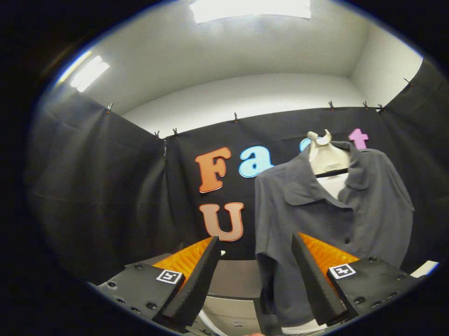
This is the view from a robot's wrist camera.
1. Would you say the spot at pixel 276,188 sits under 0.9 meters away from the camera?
Yep.
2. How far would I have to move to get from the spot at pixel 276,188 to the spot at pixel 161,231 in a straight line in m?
1.047 meters.
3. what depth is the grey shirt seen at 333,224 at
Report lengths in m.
0.265 meters.
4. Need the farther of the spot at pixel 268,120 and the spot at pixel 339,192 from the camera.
The spot at pixel 268,120.
